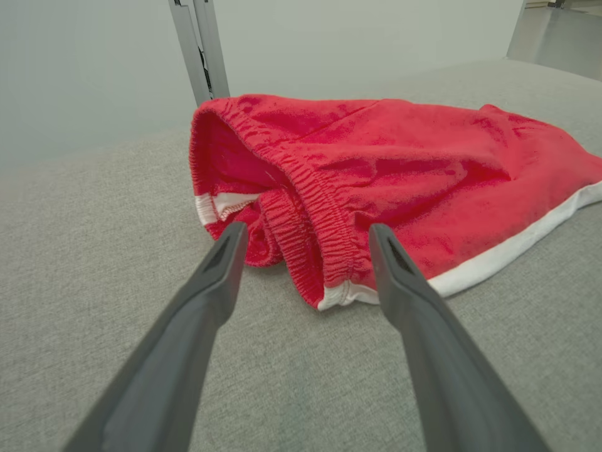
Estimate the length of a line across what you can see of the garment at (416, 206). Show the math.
True size ≈ 27.1 cm
Edge pixels: (195, 198), (573, 212)
Size in pixels = √((573 − 195)² + (212 − 198)²) = 378 px
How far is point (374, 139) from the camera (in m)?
0.21
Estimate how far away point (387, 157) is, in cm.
18.2
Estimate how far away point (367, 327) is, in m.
0.17
